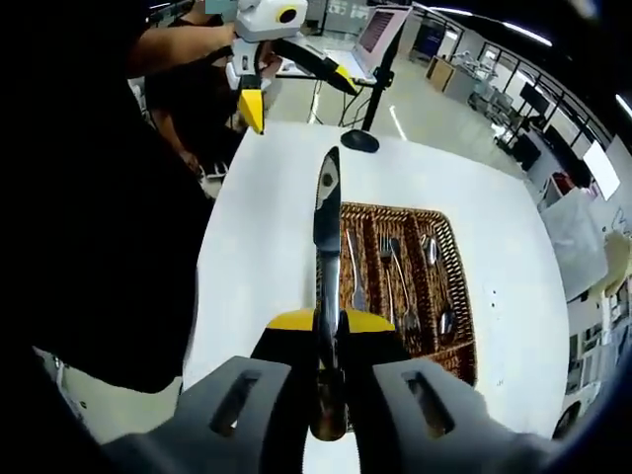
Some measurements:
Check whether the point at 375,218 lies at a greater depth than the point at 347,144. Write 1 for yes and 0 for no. 0
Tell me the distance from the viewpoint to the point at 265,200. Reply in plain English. The point at 265,200 is at a depth of 15.3 inches.
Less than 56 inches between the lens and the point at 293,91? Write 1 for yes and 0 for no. 0
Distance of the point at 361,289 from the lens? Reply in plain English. The point at 361,289 appears at a camera distance of 12.4 inches.
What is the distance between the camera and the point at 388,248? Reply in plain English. Looking through the camera, the point at 388,248 is about 14.2 inches away.
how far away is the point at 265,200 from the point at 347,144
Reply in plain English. The distance separating the point at 347,144 and the point at 265,200 is roughly 10.3 inches.
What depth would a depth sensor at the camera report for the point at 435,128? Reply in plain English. Along the camera's viewing axis, the point at 435,128 is 98.4 inches out.
